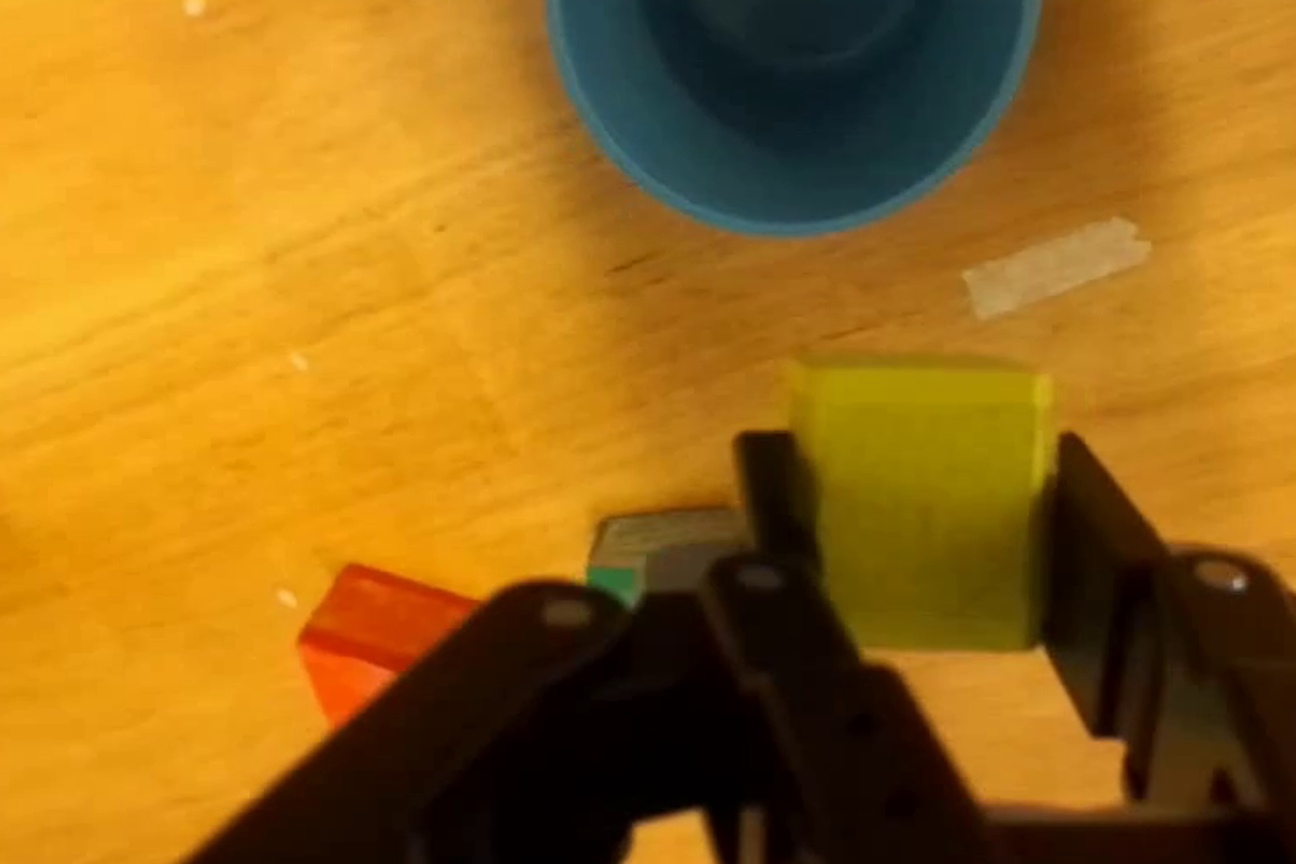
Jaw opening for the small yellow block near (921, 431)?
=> roughly 2.6 cm
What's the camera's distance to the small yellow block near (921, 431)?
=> roughly 15.0 cm
